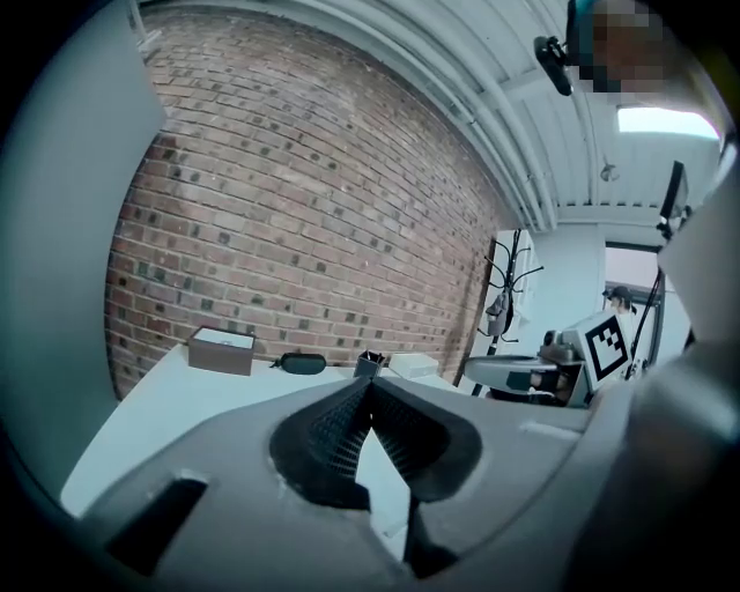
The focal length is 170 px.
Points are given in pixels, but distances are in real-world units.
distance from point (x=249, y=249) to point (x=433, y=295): 96.2 centimetres
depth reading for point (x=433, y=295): 103.1 centimetres
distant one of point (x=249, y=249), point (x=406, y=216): point (x=406, y=216)
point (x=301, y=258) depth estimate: 61.7 centimetres
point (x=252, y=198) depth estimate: 49.4 centimetres
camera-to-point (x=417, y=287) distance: 95.0 centimetres
